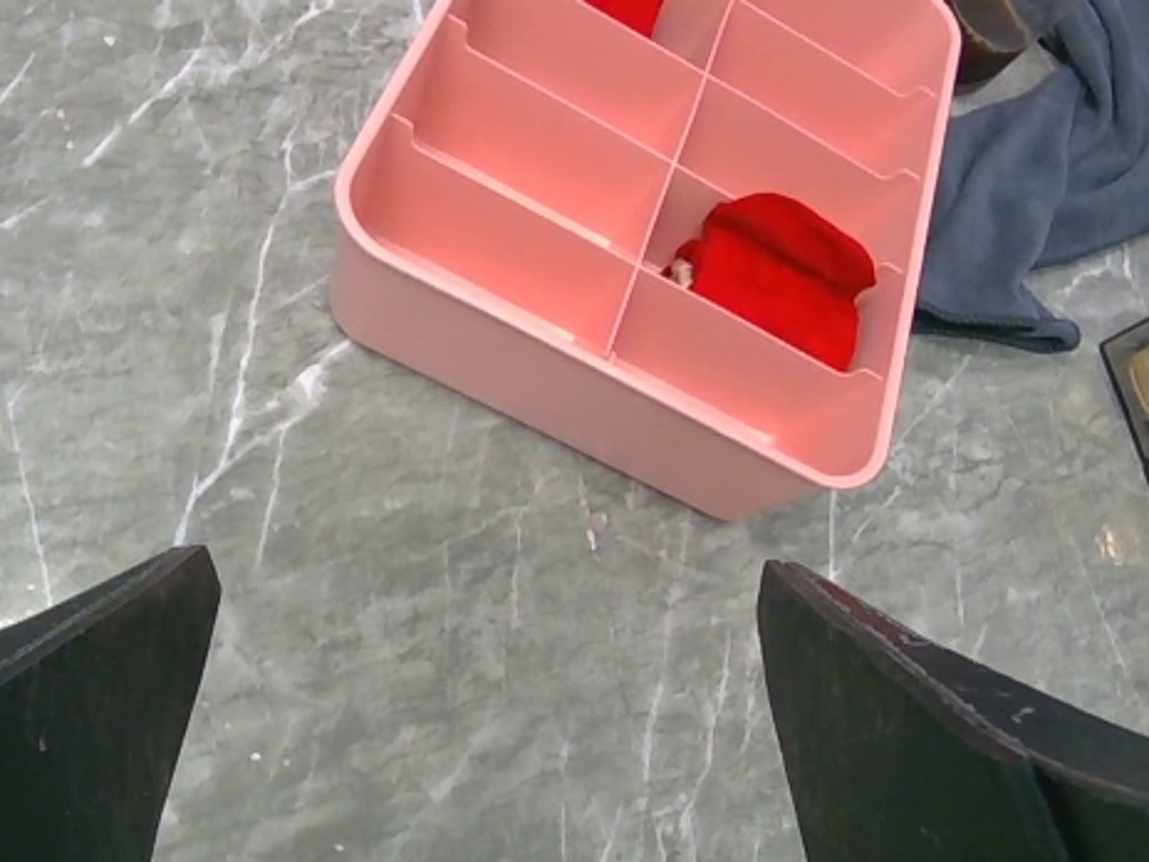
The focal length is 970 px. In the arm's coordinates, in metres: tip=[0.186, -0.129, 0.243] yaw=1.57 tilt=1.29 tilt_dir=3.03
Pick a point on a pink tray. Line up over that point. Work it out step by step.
Pink tray: at (541, 152)
Going straight down, the gripper lands at: (274, 735)
Gap right in the image ≈ 0.086 m
Gap up in the image ≈ 0.257 m
Image right, in the arm's axes = (cos(yaw), sin(yaw)) = (cos(1.57), sin(1.57)) = (0.001, 1.000)
Image up, in the arm's axes = (-sin(yaw), cos(yaw)) = (-1.000, 0.001)
Move = gap right * image right + gap up * image up = 0.086 * (0.001, 1.000) + 0.257 * (-1.000, 0.001) = (-0.257, 0.086) m
Target = tip + move = (0.186, -0.129) + (-0.257, 0.086) = (-0.071, -0.043) m
Length of the move = sqrt((-0.257)^2 + 0.086^2) = 0.271 m
Already lined up (within 0.02 m)? 0.271 >= 0.02, so no
